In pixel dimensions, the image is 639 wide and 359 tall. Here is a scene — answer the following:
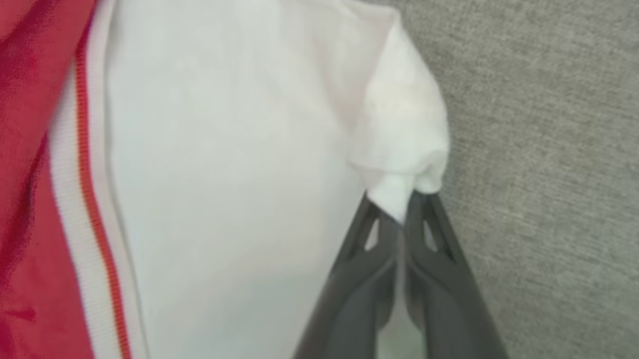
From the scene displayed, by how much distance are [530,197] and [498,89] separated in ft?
0.09

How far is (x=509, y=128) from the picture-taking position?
10.5 centimetres

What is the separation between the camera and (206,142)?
0.12m

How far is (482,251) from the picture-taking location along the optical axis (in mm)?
108

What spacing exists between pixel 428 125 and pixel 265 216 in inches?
1.97

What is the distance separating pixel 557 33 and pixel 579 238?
1.96 inches

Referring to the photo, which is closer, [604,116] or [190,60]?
[604,116]

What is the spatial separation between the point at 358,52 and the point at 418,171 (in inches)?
1.51

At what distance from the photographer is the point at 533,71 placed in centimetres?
10.4

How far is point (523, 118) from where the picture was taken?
0.343 feet

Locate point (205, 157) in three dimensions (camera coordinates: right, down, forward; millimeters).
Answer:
(-28, -6, 121)

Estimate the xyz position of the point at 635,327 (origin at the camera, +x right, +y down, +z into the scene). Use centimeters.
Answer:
(7.4, 3.5, 10.1)

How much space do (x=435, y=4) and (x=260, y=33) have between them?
4.5cm

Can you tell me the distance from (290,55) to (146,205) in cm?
5.3

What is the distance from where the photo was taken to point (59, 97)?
12.5cm

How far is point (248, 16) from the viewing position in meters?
0.12

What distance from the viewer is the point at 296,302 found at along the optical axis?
0.382 feet

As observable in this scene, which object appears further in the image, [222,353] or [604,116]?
[222,353]

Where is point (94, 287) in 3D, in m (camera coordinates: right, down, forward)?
(-0.056, 0.027, 0.125)

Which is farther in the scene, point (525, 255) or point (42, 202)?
point (42, 202)

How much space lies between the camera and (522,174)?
0.344ft
